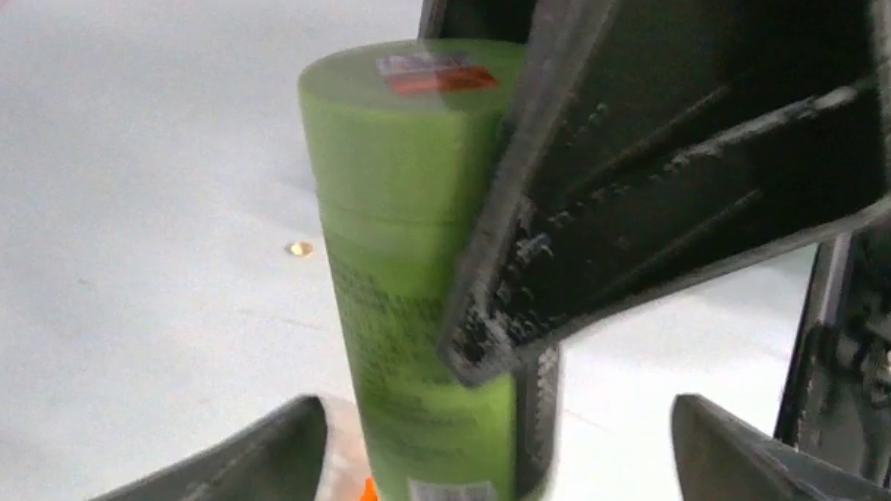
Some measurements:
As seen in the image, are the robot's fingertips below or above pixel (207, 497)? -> above
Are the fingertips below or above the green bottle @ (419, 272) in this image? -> below
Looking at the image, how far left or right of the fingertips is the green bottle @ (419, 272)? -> left by 1.4 cm
